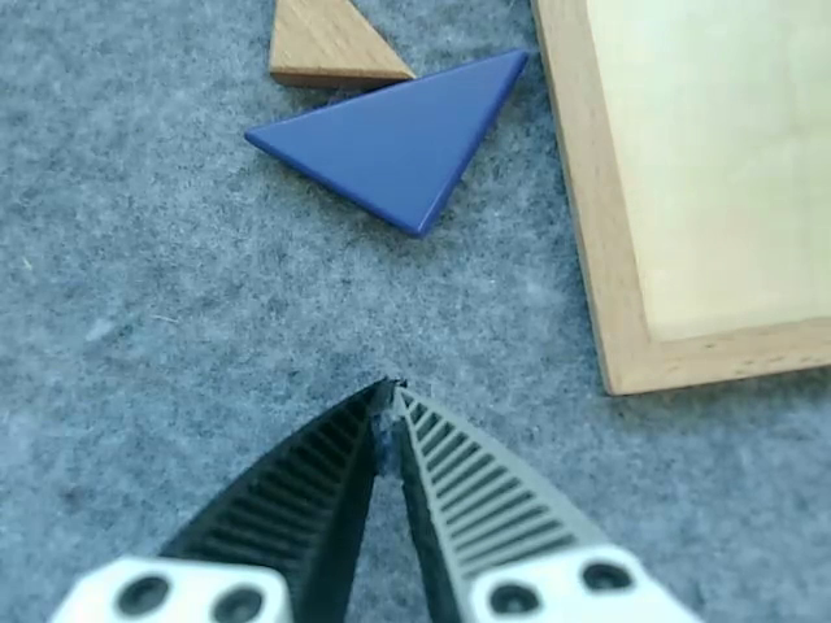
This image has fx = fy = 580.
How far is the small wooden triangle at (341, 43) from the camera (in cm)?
13.2
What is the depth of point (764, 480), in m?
0.123
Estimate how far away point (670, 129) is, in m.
0.127
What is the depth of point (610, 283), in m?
0.123
